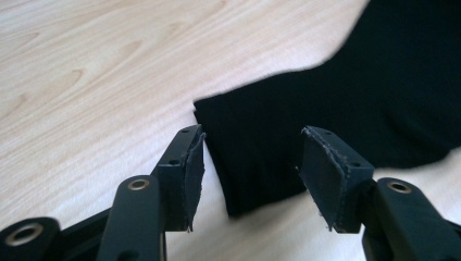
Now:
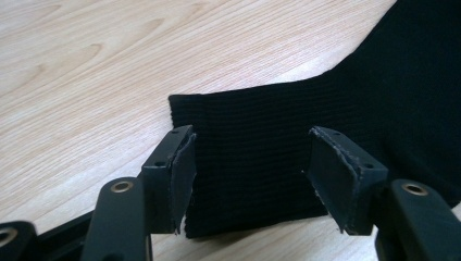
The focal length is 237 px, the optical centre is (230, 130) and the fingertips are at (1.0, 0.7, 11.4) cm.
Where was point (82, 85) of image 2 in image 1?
[65, 112]
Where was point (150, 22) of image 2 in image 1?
[129, 45]
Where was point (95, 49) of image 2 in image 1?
[76, 75]
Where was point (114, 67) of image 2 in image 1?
[97, 92]
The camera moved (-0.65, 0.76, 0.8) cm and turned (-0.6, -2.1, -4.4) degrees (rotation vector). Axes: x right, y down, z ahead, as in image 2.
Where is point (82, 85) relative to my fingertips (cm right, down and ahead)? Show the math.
Match in image 1: (65, 112)
Lens distortion: small
With the camera's turn undone = (65, 112) rotated by (0.6, 2.1, 4.4) degrees = (79, 98)
Disparity in y = 98 - 85 = 13 px
Pixels from centre = 98 - 130 = -32 px
Depth = (focal length * move down - pixels from centre * move ahead) / disparity = (237 * 0.76 - (-32) * 0.8) / 13 = (180.12 - (-25.6)) / 13 = 205.72 / 13 = 15.8 cm
Right of the camera: about -10.0 cm
Down from the camera: about -3.1 cm
From the fingertips = (right, down, depth) - fingertips = (-10.0, -3.1, 15.8) - (1.0, 0.7, 11.4) = (-11.0, -3.8, 4.4) cm
Between the fingers? no
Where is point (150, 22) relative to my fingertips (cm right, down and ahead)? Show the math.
Match in image 1: (129, 45)
Lens distortion: small
With the camera's turn undone = (129, 45) rotated by (0.6, 2.1, 4.4) degrees = (146, 36)
Disparity in y = 36 - 22 = 14 px
Pixels from centre = 36 - 130 = -94 px
Depth = (focal length * move down - pixels from centre * move ahead) / disparity = (237 * 0.76 - (-94) * 0.8) / 14 = (180.12 - (-75.2)) / 14 = 255.32 / 14 = 18.2 cm
Right of the camera = (x - centre x) * depth / focal length = (150 - 230) * 18.2 / 237 = -6.1 cm
Down from the camera = (y - centre y) * depth / focal length = (22 - 130) * 18.2 / 237 = -8.3 cm
From the fingertips = (right, down, depth) - fingertips = (-6.1, -8.3, 18.2) - (1.0, 0.7, 11.4) = (-7.1, -9.0, 6.8) cm
Between the fingers? no
